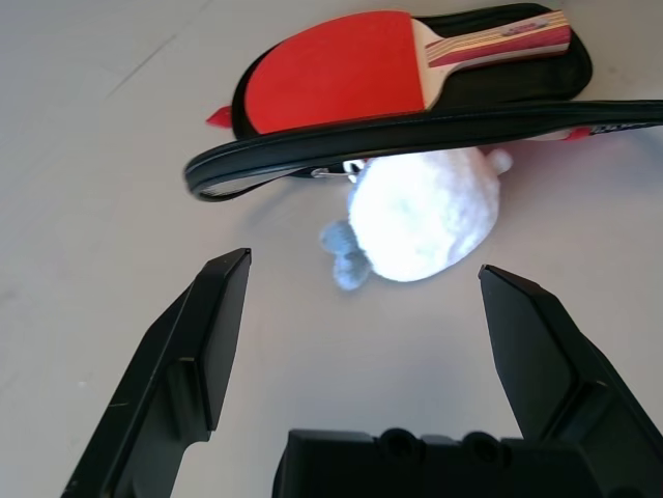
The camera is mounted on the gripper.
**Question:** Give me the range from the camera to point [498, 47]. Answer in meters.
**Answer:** 0.295 meters or so.

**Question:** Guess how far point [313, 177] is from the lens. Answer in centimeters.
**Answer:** It's 29.2 centimeters away.

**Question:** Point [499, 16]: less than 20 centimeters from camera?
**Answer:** Nope

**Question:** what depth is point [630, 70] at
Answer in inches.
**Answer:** Point [630, 70] sits about 11.2 inches away.

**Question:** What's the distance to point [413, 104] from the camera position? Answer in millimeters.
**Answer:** Roughly 291 millimeters.

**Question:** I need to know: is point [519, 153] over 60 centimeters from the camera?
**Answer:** Nope

